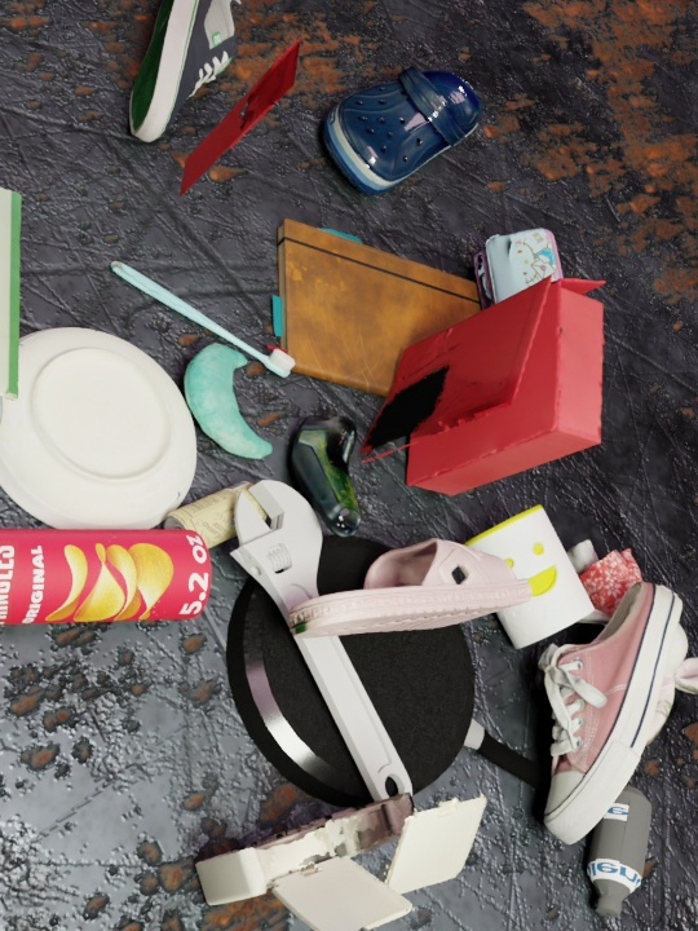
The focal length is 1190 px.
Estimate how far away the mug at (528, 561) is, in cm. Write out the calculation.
Opposite edges: (506, 519), (556, 634)
Physical size across the line of sight ≈ 11.3 cm
Size in the image = √((556 − 506)² + (634 − 519)²) = 125 px
Distance from the camera = focal length × physical size ÷ size in the image = 1190 × 11.3 ÷ 125 = 107.6 cm
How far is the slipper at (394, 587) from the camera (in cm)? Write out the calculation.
Opposite edges: (289, 626), (510, 567)
Physical size across the line of sight ≈ 17.9 cm
Size in the image = √((510 − 289)² + (626 − 567)²) = 229 px
Distance from the camera = focal length × physical size ÷ size in the image = 1190 × 17.9 ÷ 229 = 93.0 cm
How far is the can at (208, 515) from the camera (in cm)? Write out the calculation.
Opposite edges: (164, 523), (252, 485)
Physical size across the line of sight ≈ 7.7 cm
Size in the image = √((252 − 164)² + (523 − 485)²) = 96 px
Distance from the camera = focal length × physical size ÷ size in the image = 1190 × 7.7 ÷ 96 = 95.4 cm
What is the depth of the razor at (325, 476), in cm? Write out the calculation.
Opposite edges: (335, 417), (337, 534)
Physical size across the line of sight ≈ 9.7 cm
Size in the image = √((337 − 335)² + (534 − 417)²) = 117 px
Distance from the camera = focal length × physical size ÷ size in the image = 1190 × 9.7 ÷ 117 = 98.7 cm
